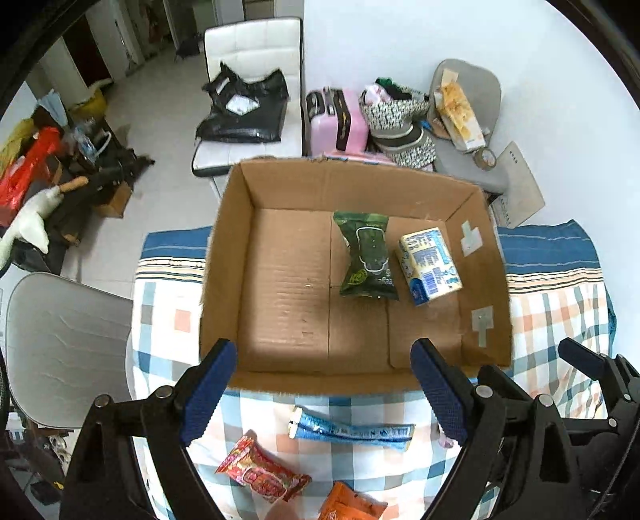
nearest pick (point (380, 460), point (150, 221)): point (380, 460)
red snack pack in view: yes
point (527, 257) depth beyond point (403, 346): 6.0 centimeters
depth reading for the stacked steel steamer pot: not in the image
range to the grey chair @ (485, 91): 70.5 centimeters
